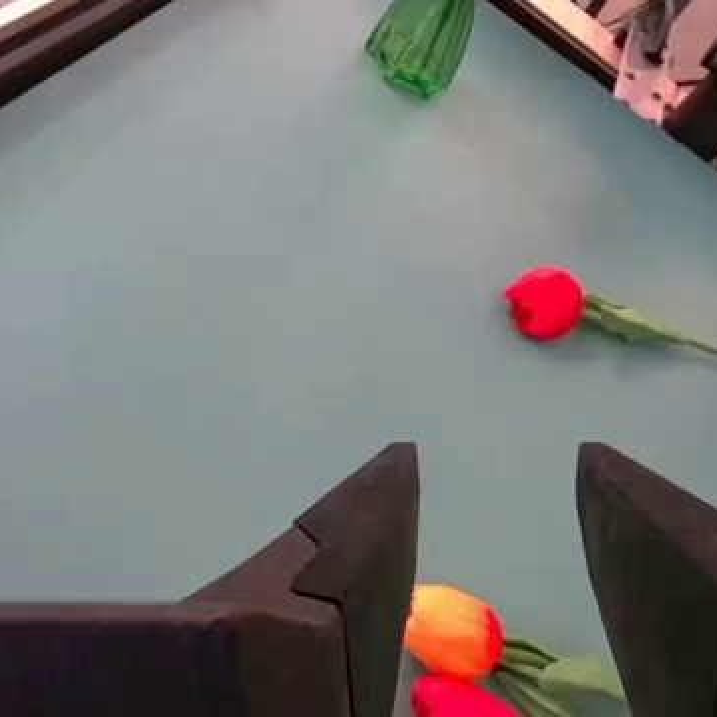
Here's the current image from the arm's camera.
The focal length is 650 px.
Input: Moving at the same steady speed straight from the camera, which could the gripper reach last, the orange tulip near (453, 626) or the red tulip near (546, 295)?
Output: the red tulip
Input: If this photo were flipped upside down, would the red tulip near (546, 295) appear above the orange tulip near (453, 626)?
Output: no
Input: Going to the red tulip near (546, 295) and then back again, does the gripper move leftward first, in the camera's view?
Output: no
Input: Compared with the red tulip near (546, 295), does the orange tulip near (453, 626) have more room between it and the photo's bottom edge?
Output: no
